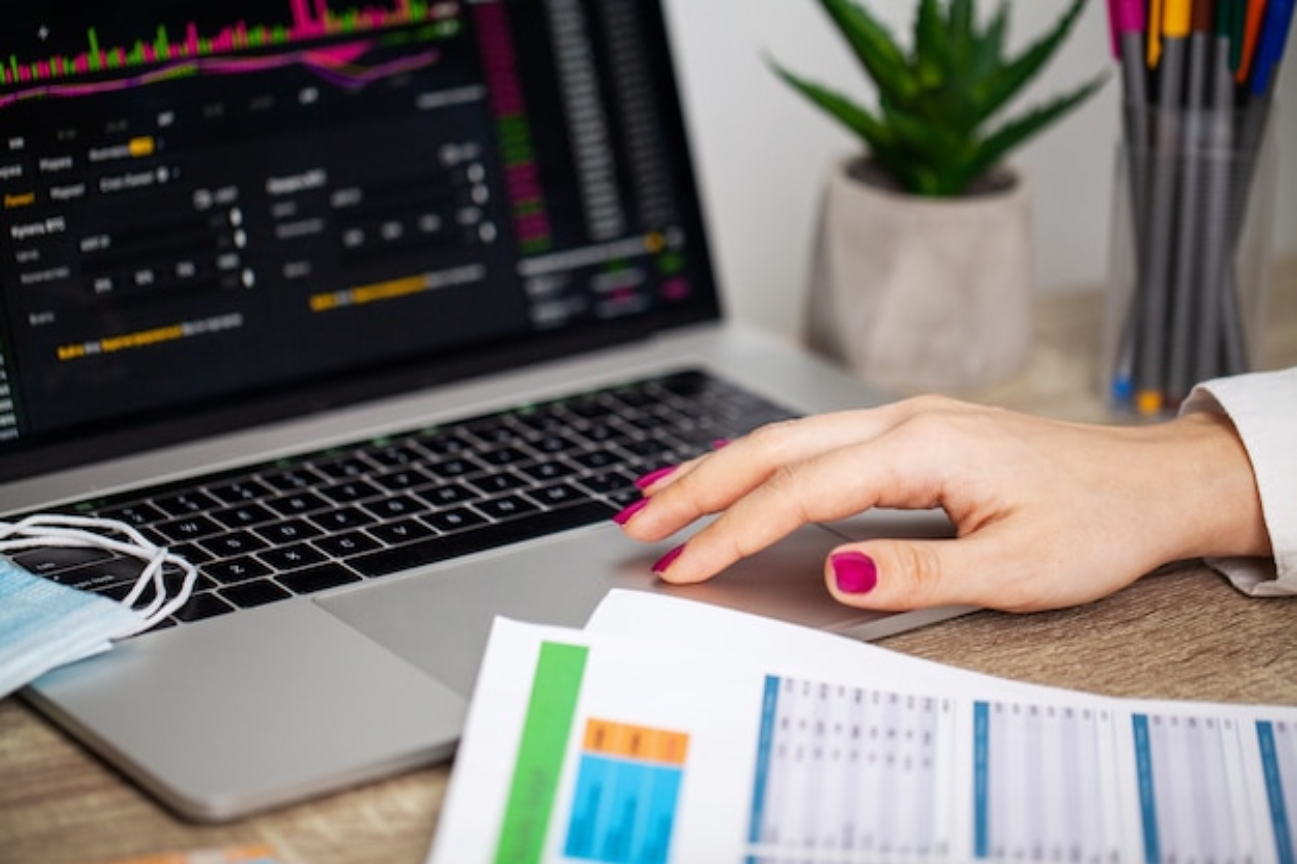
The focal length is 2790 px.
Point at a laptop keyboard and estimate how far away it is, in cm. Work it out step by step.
Pixel: (413, 496)
Edges: (21, 564), (780, 409)
Apparent size = √((780 - 21)² + (564 - 409)²) = 775 px
Physical size ≈ 23.2 cm
Depth = focal length × physical size / apparent size = 2790 × 23.2 / 775 = 83.5 cm
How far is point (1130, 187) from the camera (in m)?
0.919
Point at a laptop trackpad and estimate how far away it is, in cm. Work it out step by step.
Pixel: (572, 593)
Edges: (328, 610), (821, 568)
Apparent size = √((821 - 328)² + (610 - 568)²) = 495 px
Physical size ≈ 13.8 cm
Depth = focal length × physical size / apparent size = 2790 × 13.8 / 495 = 77.8 cm
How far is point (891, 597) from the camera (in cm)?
75.0
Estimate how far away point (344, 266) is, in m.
0.908
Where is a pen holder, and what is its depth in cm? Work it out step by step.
Pixel: (1188, 255)
Edges: (1157, 415), (1213, 117)
Apparent size = √((1213 - 1157)² + (415 - 117)²) = 303 px
Physical size ≈ 10.0 cm
Depth = focal length × physical size / apparent size = 2790 × 10.0 / 303 = 92.1 cm
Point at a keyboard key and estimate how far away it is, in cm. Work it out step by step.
Pixel: (479, 539)
Edges: (357, 568), (612, 508)
Apparent size = √((612 - 357)² + (568 - 508)²) = 262 px
Physical size ≈ 7.6 cm
Depth = focal length × physical size / apparent size = 2790 × 7.6 / 262 = 80.9 cm
